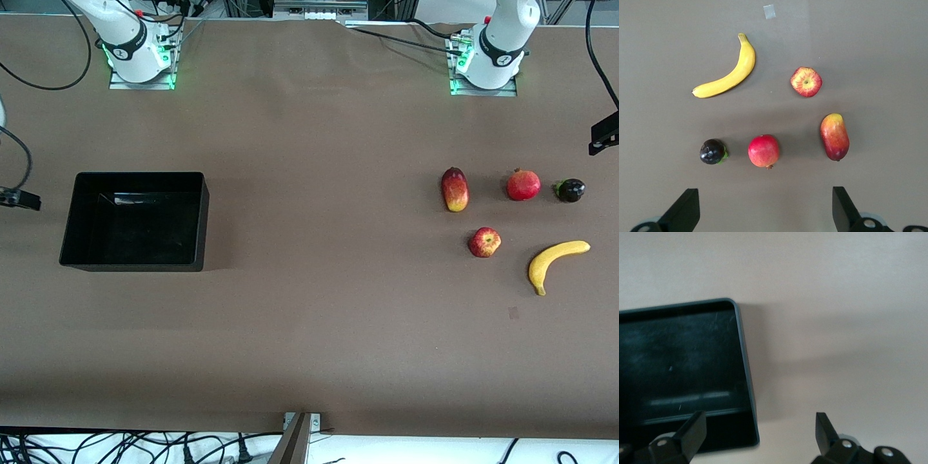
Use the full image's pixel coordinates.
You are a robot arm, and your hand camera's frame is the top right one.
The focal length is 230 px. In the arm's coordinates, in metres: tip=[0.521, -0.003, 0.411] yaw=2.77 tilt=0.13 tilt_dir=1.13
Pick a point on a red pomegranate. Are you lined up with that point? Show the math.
Red pomegranate: at (763, 151)
Spot straight below the gripper: (779, 95)
Error right in the image ≈ -0.038 m
Error up in the image ≈ -0.124 m
Image right, in the arm's axes = (cos(yaw), sin(yaw)) = (cos(2.77), sin(2.77)) = (-0.932, 0.363)
Image up, in the arm's axes = (-sin(yaw), cos(yaw)) = (-0.363, -0.932)
Move = error right × image right + error up × image up = -0.038 × (-0.932, 0.363) + (-0.124) × (-0.363, -0.932) = (0.080, 0.102) m
New position = tip + move = (0.521, -0.003) + (0.080, 0.102) = (0.601, 0.099) m
Distance to move = √(0.080² + 0.102²) = 0.130 m
Lined up (within 0.02 m)? 0.130 ≥ 0.02, so no
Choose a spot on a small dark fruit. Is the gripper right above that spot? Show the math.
Small dark fruit: at (713, 151)
Spot straight below the gripper: (779, 95)
Error right in the image ≈ -0.162 m
Error up in the image ≈ -0.129 m
Image right, in the arm's axes = (cos(yaw), sin(yaw)) = (cos(2.77), sin(2.77)) = (-0.932, 0.363)
Image up, in the arm's axes = (-sin(yaw), cos(yaw)) = (-0.363, -0.932)
Move = error right × image right + error up × image up = -0.162 × (-0.932, 0.363) + (-0.129) × (-0.363, -0.932) = (0.198, 0.061) m
New position = tip + move = (0.521, -0.003) + (0.198, 0.061) = (0.719, 0.058) m
Distance to move = √(0.198² + 0.061²) = 0.207 m
Lined up (within 0.02 m)? 0.207 ≥ 0.02, so no
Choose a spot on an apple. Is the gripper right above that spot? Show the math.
Apple: at (806, 82)
Spot straight below the gripper: (779, 95)
Error right in the image ≈ 0.063 m
Error up in the image ≈ 0.040 m
Image right, in the arm's axes = (cos(yaw), sin(yaw)) = (cos(2.77), sin(2.77)) = (-0.932, 0.363)
Image up, in the arm's axes = (-sin(yaw), cos(yaw)) = (-0.363, -0.932)
Move = error right × image right + error up × image up = 0.063 × (-0.932, 0.363) + 0.040 × (-0.363, -0.932) = (-0.073, -0.014) m
New position = tip + move = (0.521, -0.003) + (-0.073, -0.014) = (0.448, -0.017) m
Distance to move = √((-0.073)² + (-0.014)²) = 0.074 m
Lined up (within 0.02 m)? 0.074 ≥ 0.02, so no
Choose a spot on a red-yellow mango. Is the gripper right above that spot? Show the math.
Red-yellow mango: at (834, 136)
Spot straight below the gripper: (779, 95)
Error right in the image ≈ 0.135 m
Error up in the image ≈ -0.095 m
Image right, in the arm's axes = (cos(yaw), sin(yaw)) = (cos(2.77), sin(2.77)) = (-0.932, 0.363)
Image up, in the arm's axes = (-sin(yaw), cos(yaw)) = (-0.363, -0.932)
Move = error right × image right + error up × image up = 0.135 × (-0.932, 0.363) + (-0.095) × (-0.363, -0.932) = (-0.091, 0.138) m
New position = tip + move = (0.521, -0.003) + (-0.091, 0.138) = (0.430, 0.135) m
Distance to move = √((-0.091)² + 0.138²) = 0.165 m
Lined up (within 0.02 m)? 0.165 ≥ 0.02, so no
